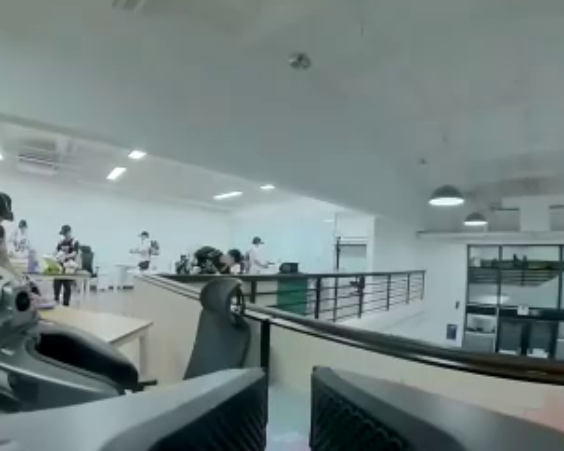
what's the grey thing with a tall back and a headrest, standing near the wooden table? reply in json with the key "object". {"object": "office chair"}
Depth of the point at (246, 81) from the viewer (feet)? Around 9.6 ft.
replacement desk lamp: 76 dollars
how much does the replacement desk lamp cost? 76 dollars
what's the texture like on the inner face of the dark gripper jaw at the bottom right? it has a ridged, bumpy texture.
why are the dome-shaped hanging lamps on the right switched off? they're not off, the hanging lamps on the right are lit.
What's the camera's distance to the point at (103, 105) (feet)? Around 7.1 ft.
